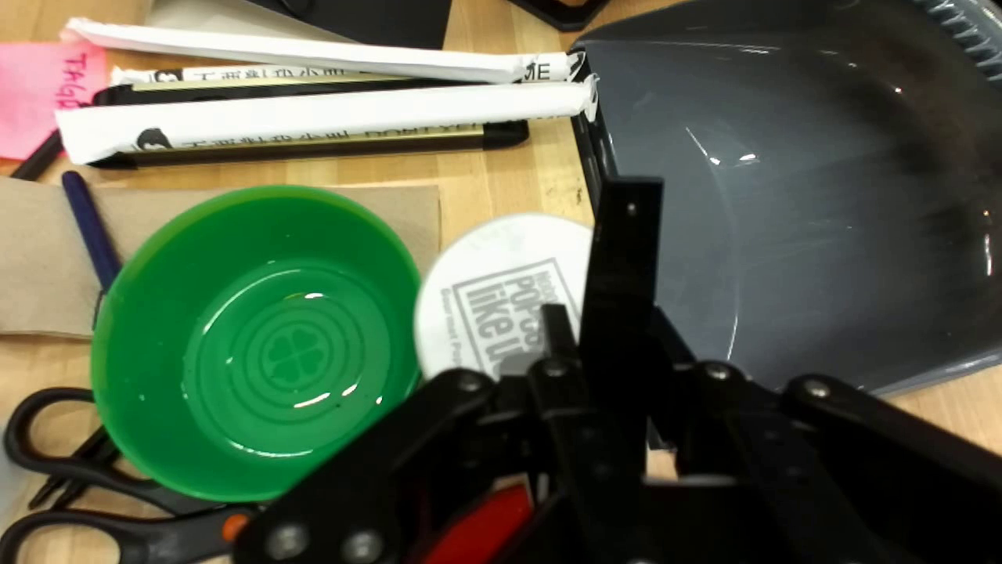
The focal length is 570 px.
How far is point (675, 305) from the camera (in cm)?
27.8
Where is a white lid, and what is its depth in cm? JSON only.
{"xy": [513, 267], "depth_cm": 19.1}
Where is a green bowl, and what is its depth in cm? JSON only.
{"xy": [255, 361], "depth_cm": 25.1}
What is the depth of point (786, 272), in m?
0.286
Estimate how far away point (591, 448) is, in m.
0.093
